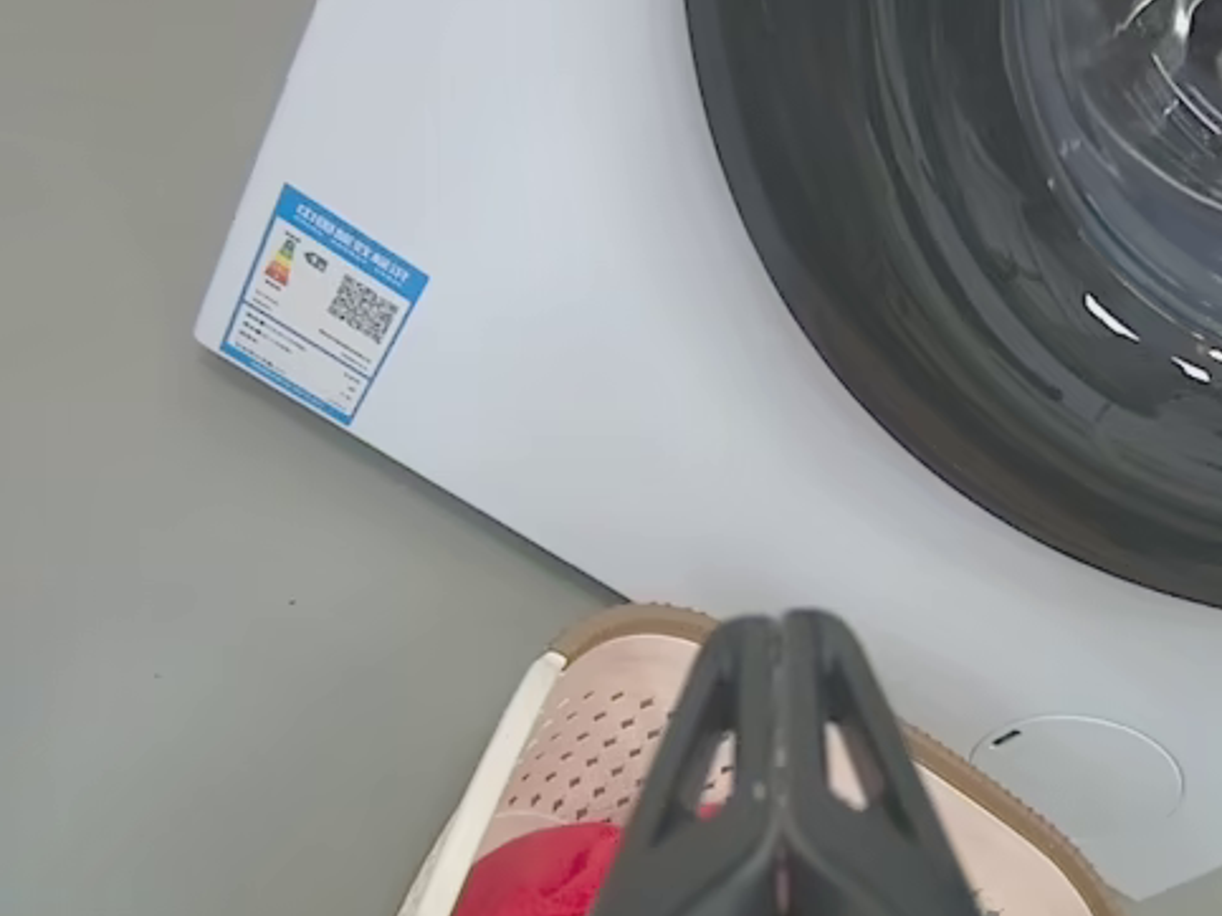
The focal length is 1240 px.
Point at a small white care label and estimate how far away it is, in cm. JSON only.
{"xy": [335, 284], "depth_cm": 53.4}
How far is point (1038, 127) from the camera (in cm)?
42.4
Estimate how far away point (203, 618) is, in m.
0.525
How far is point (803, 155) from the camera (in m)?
0.417
